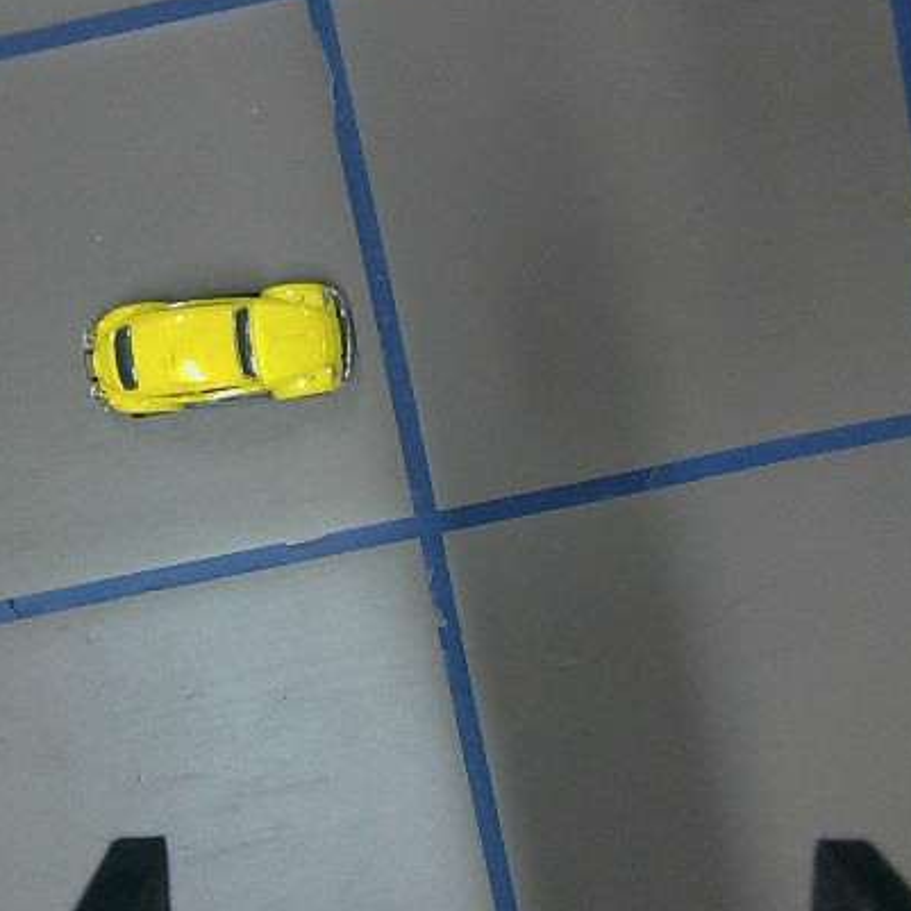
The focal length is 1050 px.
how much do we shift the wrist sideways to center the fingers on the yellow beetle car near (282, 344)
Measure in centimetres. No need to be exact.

6 cm left.

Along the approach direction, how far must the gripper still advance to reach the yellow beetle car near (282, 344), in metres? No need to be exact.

0.28 m.

